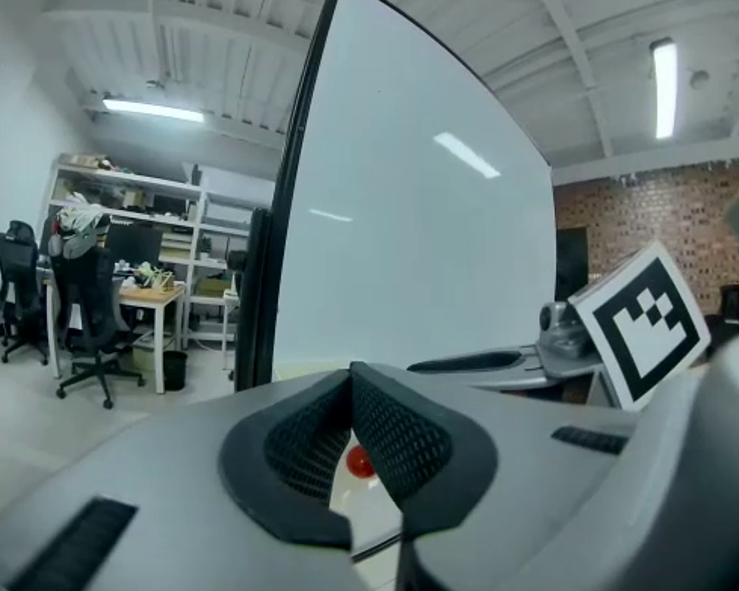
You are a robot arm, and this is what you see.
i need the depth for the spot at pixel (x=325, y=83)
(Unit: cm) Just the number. 23.1
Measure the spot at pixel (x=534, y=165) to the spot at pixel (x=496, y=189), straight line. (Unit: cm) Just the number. 45.5
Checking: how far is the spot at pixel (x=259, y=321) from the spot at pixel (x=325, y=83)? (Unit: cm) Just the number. 32.7
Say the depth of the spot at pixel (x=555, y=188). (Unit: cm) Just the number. 237.4
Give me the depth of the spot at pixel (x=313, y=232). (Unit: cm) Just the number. 26.1
